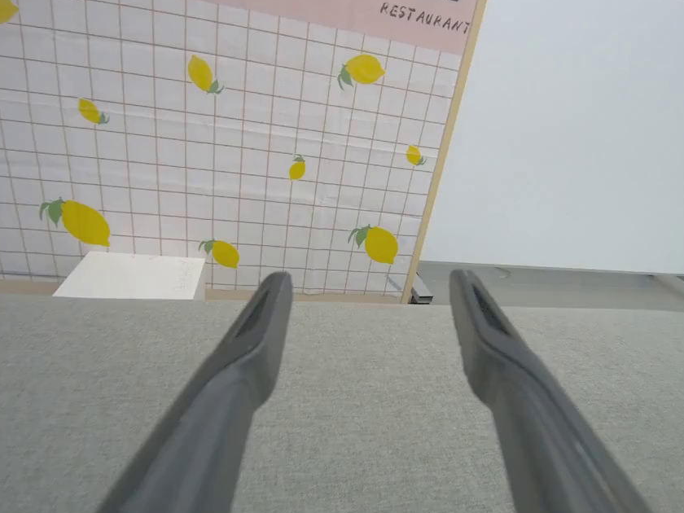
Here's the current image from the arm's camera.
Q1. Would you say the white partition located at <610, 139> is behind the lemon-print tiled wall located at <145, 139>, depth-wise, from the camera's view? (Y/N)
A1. Y

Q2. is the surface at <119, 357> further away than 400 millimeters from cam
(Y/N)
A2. N

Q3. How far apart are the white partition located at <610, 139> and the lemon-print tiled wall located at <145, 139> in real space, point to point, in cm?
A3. 119.4 centimeters

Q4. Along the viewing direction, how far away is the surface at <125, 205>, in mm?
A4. 781 millimeters

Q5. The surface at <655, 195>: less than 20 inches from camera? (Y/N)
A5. N

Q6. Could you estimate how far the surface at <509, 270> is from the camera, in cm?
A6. 127.4 centimeters

